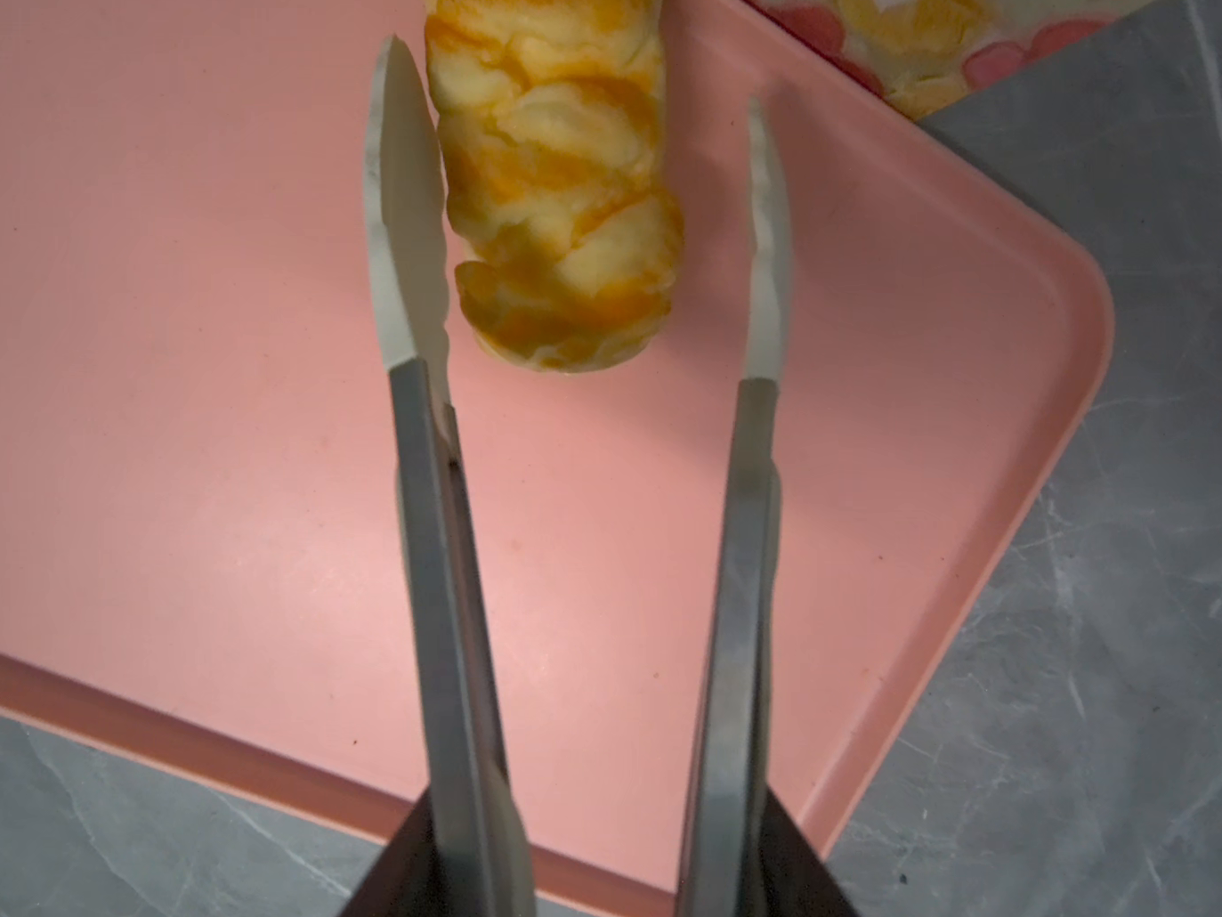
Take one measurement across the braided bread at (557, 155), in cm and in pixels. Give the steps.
Actual span ≈ 5.2 cm
Endpoints: (445, 165), (662, 146)
Span in the image = sqrt((662 - 445)^2 + (165 - 146)^2) = 218 px
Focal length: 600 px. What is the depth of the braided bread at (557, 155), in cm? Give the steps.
Distance = focal length * actual span / span in the image = 600 * 5.2 / 218 = 14.3 cm
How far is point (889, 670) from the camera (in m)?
0.228
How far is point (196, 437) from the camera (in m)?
0.183
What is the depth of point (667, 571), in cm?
21.0
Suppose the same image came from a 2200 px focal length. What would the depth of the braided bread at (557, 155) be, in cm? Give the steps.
Distance = focal length * actual span / span in the image = 2200 * 5.2 / 218 = 52.5 cm
